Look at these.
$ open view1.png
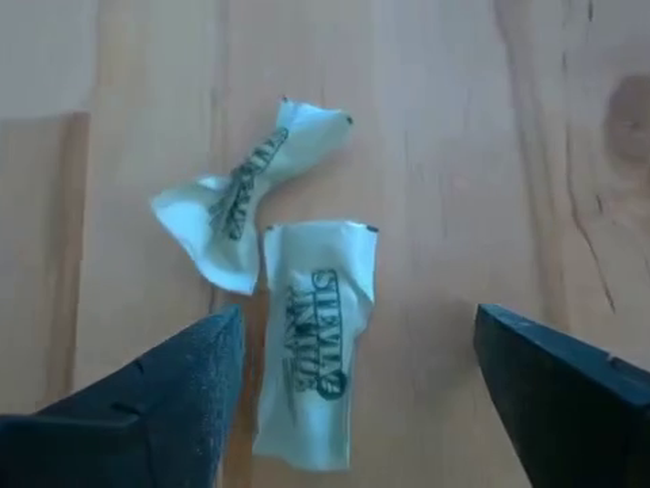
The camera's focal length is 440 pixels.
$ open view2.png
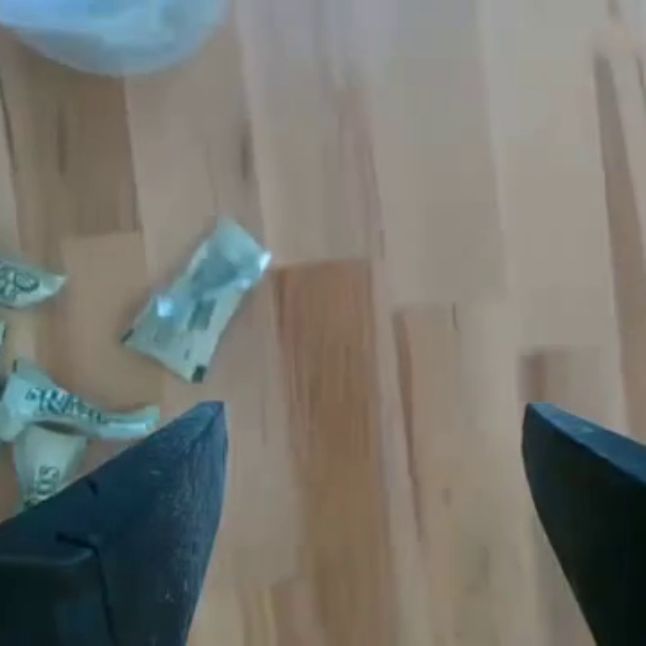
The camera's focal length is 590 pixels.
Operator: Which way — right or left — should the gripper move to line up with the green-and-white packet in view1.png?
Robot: Left
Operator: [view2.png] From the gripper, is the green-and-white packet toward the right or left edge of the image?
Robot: Left
